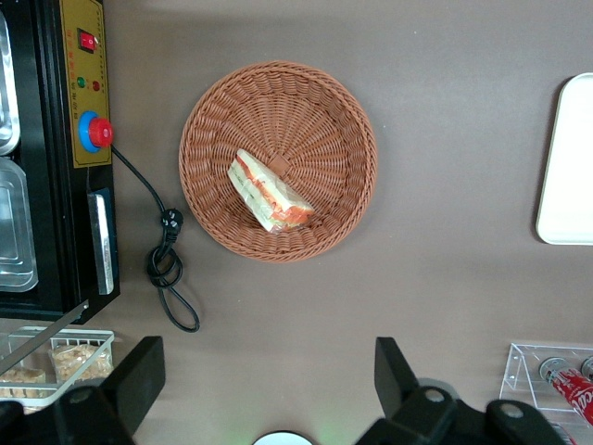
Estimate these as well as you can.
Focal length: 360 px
Input: Estimate the sandwich's position minus the fingertip point, component-wise along the camera axes x right, y down, z forward, in cm.
Output: -2.8, -9.9, 32.6
